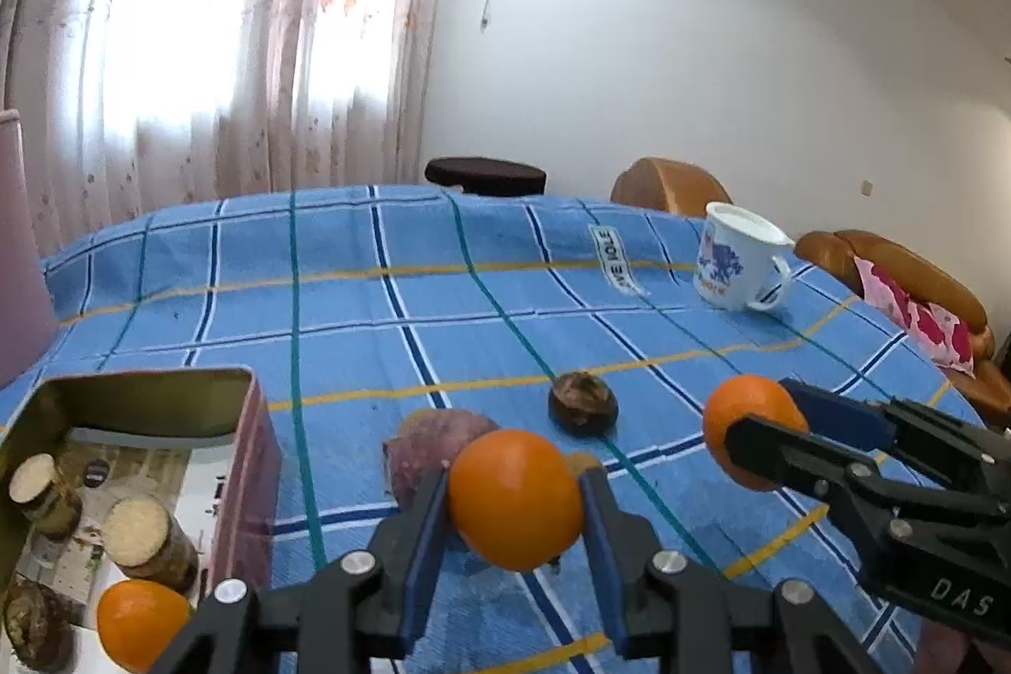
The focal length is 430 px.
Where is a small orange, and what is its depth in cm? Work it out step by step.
Position in the image: (512, 488)
Opposite edges: (482, 436), (545, 562)
Size in the image = sqrt((545 - 482)^2 + (562 - 436)^2) = 141 px
Physical size ≈ 3.7 cm
Depth = focal length * physical size / size in the image = 430 * 3.7 / 141 = 11.3 cm
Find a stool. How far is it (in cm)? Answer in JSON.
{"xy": [481, 175], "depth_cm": 188.4}
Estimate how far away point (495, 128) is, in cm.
225.1
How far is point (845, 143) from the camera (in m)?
1.897
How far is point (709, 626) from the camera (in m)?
0.058
